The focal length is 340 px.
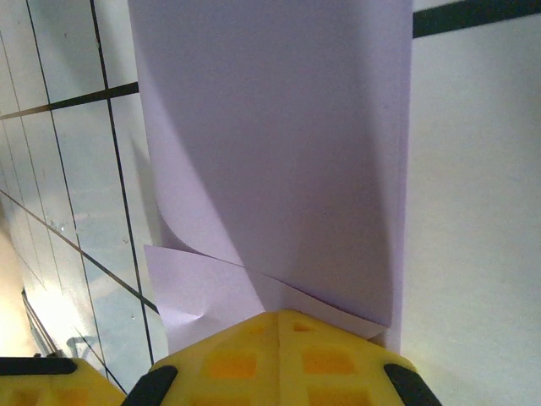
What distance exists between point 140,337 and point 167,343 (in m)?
0.05

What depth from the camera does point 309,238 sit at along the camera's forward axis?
0.262 ft

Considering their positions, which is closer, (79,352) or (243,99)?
(243,99)

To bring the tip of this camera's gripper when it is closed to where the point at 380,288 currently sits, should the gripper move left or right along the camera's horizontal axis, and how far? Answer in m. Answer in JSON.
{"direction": "right", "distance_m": 0.021}

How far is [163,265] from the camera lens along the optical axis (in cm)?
13.5

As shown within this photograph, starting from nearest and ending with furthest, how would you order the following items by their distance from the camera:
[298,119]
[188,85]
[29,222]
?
1. [298,119]
2. [188,85]
3. [29,222]

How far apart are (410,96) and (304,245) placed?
0.04 metres

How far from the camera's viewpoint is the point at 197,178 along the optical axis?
0.354 ft

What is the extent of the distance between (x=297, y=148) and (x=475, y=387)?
5.8 cm

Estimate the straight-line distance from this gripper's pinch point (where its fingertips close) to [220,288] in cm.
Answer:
2.8

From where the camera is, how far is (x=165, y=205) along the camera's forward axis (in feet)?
0.42

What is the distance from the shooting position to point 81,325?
0.30 m

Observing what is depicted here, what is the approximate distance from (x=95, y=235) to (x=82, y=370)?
115 mm

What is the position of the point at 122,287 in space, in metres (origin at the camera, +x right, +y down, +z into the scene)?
(-0.085, 0.046, 0.191)

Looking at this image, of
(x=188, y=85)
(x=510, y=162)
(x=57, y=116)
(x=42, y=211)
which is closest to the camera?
(x=510, y=162)

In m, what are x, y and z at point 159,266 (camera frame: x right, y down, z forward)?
(-0.046, 0.024, 0.137)

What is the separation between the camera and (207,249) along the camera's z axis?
0.373 feet

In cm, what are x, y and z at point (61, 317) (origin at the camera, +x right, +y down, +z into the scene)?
(-23.3, 12.4, 36.8)

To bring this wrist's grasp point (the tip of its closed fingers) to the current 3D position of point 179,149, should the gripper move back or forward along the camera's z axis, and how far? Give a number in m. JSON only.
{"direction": "forward", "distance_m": 0.018}

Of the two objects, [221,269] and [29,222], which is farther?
[29,222]

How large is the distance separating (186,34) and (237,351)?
85 millimetres

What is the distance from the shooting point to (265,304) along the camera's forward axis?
3.82 inches

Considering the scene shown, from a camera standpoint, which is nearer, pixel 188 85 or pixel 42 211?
pixel 188 85

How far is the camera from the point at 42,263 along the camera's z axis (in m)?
0.38

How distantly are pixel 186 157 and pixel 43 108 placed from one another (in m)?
0.18

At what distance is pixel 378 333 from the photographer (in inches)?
2.83

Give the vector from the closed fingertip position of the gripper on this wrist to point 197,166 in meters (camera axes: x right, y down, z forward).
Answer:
(-0.025, -0.047, 0.013)
